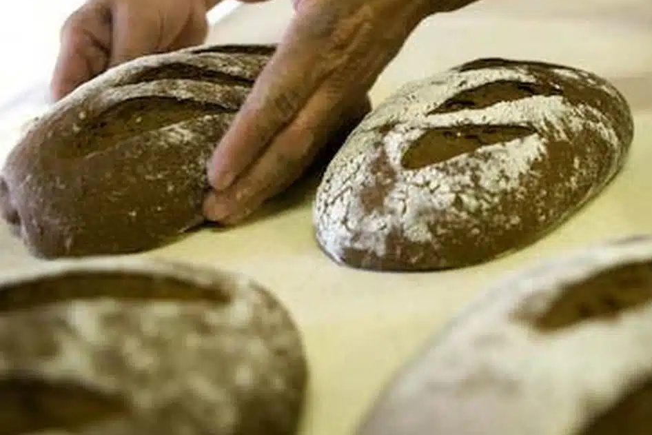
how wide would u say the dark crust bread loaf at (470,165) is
About 10.6 centimeters.
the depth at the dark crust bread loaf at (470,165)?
About 102.0 centimeters.
